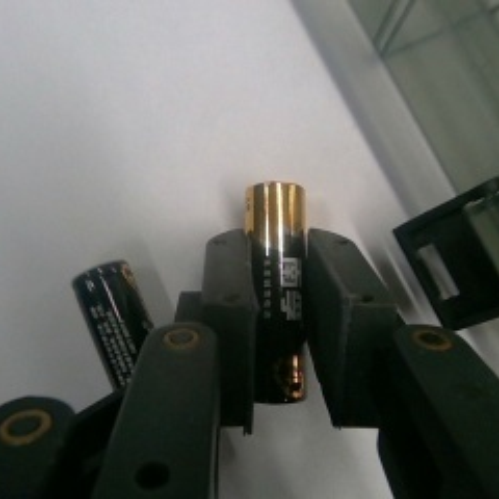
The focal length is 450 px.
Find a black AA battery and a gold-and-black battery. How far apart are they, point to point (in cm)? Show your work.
Black AA battery: pixel (104, 285), depth ≈ 10.1 cm
Gold-and-black battery: pixel (275, 198), depth ≈ 9.0 cm
Difference across the image ≈ 4.1 cm
Depth difference = 10.1 − 9.0 = 1.1 cm
Straight-line distance = √(difference across the image² + depth difference²) = √(4.1² + 1.1²) = 4.2 cm
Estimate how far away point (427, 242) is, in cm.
10.2
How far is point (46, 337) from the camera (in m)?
0.113
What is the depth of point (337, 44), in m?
0.126
